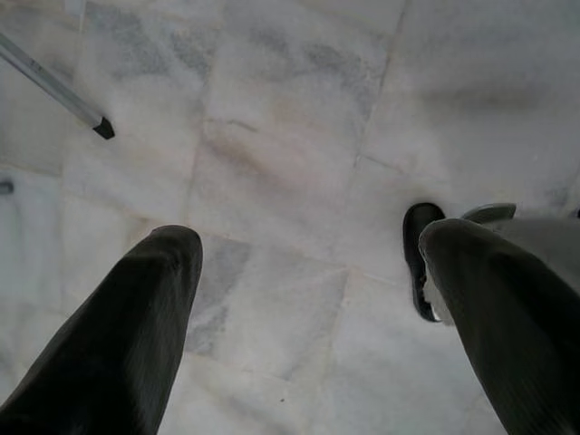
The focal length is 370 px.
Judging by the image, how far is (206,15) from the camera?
2.032 ft

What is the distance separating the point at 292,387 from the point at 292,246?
0.889 feet

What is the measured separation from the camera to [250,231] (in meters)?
0.66

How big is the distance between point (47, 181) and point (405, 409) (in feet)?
2.60

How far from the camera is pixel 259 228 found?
65.3cm

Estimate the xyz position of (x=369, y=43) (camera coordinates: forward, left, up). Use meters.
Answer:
(0.583, -0.118, 0.277)

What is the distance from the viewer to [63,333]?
0.215 ft

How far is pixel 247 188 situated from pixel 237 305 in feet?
0.71

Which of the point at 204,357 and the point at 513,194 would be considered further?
the point at 204,357

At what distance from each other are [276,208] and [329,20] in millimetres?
318

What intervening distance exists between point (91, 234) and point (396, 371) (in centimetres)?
62.1

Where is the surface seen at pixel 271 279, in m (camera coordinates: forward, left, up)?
(0.663, 0.042, -0.110)

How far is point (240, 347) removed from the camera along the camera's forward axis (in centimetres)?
69.6

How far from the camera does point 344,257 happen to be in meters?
0.64

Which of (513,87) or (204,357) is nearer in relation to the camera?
(513,87)

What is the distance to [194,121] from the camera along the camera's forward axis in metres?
0.65

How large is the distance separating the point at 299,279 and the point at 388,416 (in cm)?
29.6

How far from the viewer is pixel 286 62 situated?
0.61m

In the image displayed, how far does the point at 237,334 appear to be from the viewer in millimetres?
693

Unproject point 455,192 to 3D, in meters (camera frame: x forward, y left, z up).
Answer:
(0.598, -0.261, 0.042)
